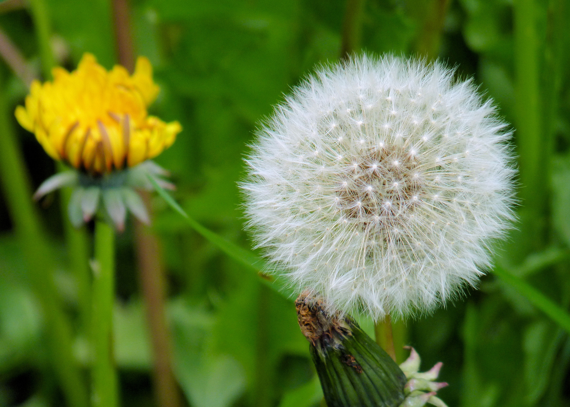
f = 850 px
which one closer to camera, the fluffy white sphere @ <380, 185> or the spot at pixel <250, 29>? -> The fluffy white sphere @ <380, 185> is closer.
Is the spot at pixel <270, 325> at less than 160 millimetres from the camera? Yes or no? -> No
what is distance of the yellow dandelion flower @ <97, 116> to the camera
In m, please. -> It's 0.158 metres away.
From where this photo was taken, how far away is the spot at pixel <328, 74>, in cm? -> Somewhere near 15.2 centimetres.
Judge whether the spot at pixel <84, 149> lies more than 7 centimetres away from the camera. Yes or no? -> Yes
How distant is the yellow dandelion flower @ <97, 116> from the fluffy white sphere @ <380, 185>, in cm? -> It's about 5.5 centimetres.
